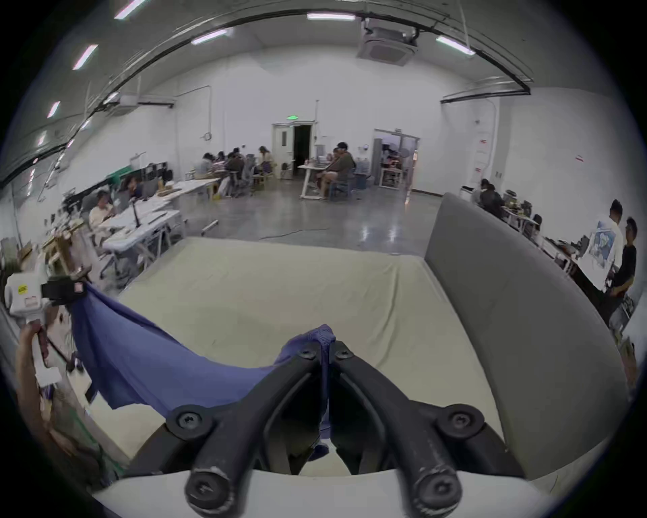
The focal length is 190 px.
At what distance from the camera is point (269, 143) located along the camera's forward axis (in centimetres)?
581.3

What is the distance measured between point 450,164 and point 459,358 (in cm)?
780.1

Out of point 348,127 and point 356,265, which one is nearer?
point 356,265

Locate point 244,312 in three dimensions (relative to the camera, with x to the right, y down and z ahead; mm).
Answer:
(-357, 239, 797)

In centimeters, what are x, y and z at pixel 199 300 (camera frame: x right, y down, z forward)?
(-62.3, 20.9, 81.9)

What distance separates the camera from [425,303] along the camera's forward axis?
893 millimetres

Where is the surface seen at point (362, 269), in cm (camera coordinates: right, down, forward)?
(23.5, 6.5, 113.5)

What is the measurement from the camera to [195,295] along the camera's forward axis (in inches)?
33.09

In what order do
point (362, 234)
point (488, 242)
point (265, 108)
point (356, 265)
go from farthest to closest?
point (265, 108)
point (362, 234)
point (356, 265)
point (488, 242)

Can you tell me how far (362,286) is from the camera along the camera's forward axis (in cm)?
100.5

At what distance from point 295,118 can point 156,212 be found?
19.679 feet

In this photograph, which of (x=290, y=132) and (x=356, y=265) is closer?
(x=356, y=265)

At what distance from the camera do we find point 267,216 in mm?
3221

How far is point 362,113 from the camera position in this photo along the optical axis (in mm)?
5153

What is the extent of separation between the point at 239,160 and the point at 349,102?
4236mm

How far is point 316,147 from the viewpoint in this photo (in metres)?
5.685

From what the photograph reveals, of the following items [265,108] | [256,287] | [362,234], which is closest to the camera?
[256,287]

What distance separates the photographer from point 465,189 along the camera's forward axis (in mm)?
4382

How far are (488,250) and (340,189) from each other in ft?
14.141

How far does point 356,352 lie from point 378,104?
23.711 ft

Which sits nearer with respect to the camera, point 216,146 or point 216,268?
point 216,268

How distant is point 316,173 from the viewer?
4296 mm

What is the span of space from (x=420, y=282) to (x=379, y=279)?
0.261m
